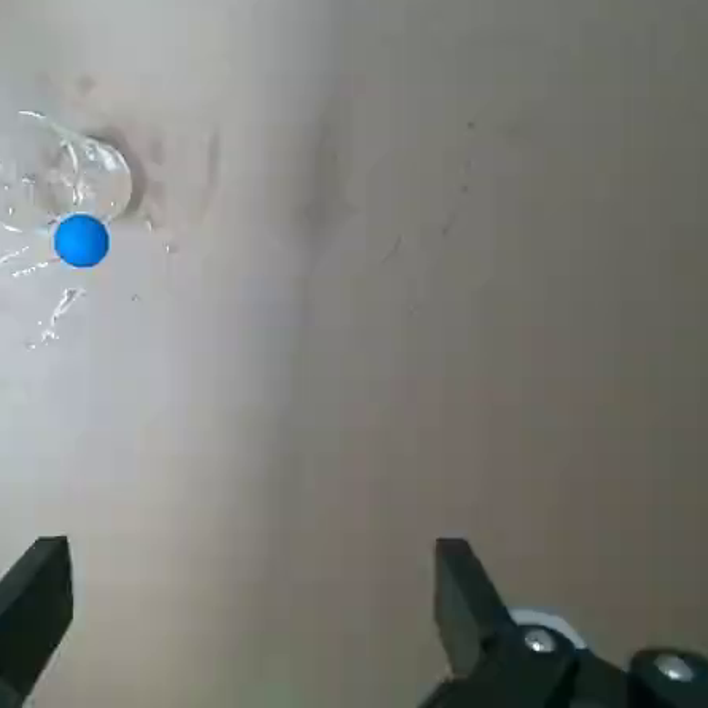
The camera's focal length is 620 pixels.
Q: The blue bulb seen at column 83, row 237: how do the jaws need to move on all three axes to get there?
A: Left: 5.0 inches, up: 3.3 inches and forward: 9.9 inches.
